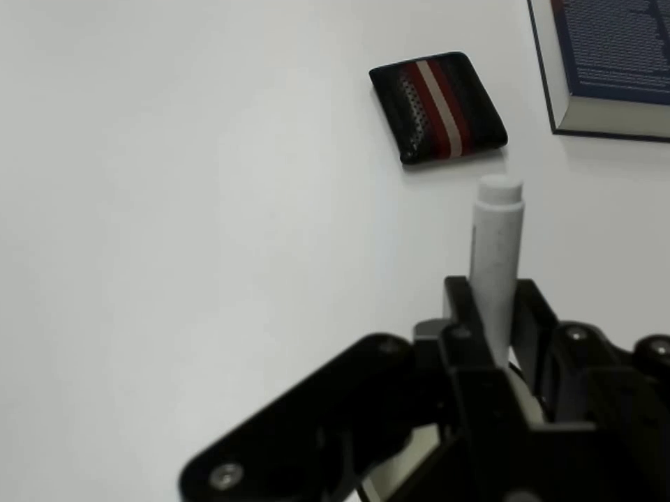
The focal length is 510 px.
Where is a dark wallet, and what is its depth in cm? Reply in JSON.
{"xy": [445, 124], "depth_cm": 40.6}
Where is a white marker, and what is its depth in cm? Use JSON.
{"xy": [498, 210], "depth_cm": 15.0}
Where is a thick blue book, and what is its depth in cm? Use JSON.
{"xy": [659, 72], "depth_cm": 44.1}
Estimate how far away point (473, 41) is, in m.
0.50
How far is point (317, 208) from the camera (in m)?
0.39
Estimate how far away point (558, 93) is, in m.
0.45
